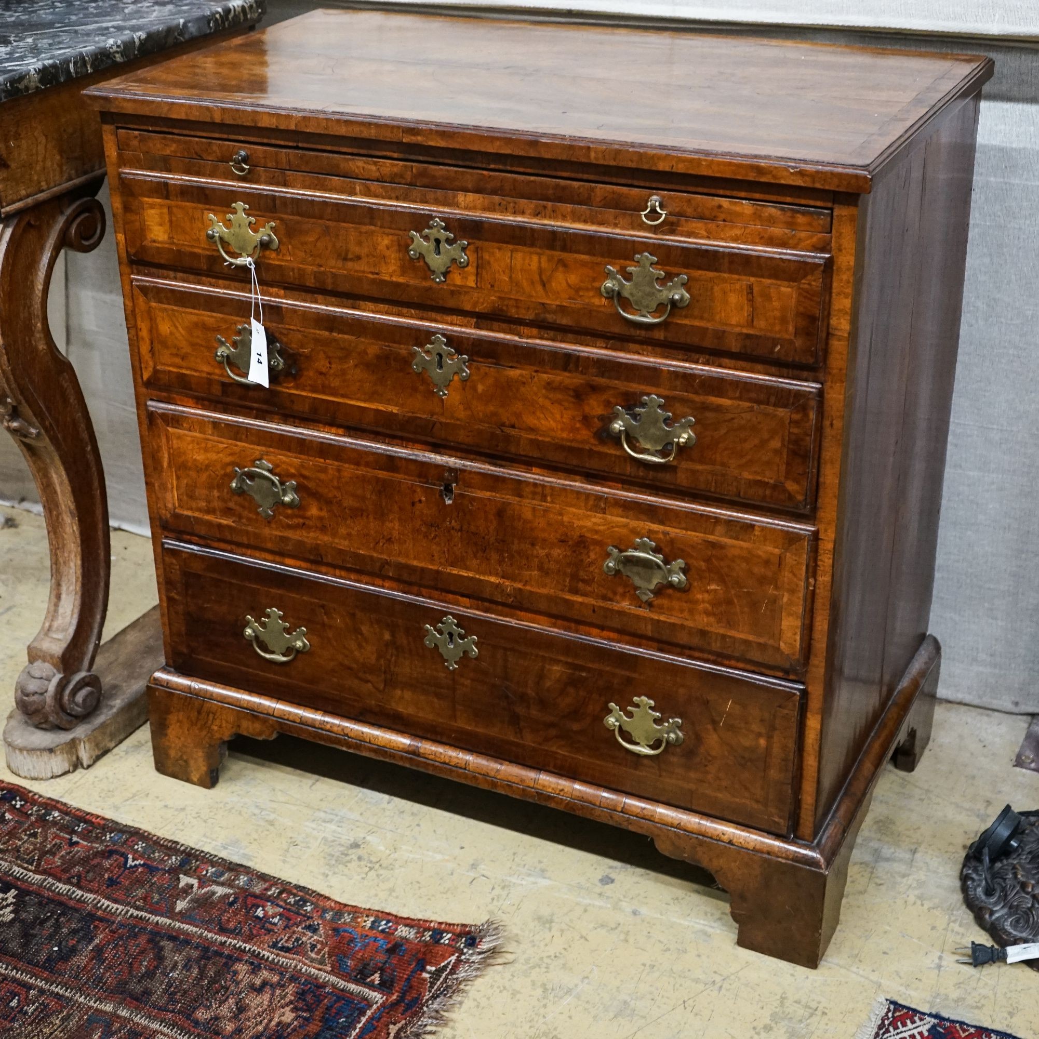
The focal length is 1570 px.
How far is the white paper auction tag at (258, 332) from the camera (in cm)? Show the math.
Endpoints: (252, 260), (258, 384)
Physical span ≈ 14.1 cm
Apparent span = √((258 - 252)² + (384 - 260)²) = 124 px
Depth = focal length × physical span / apparent span = 1570 × 14.1 / 124 = 178.5 cm
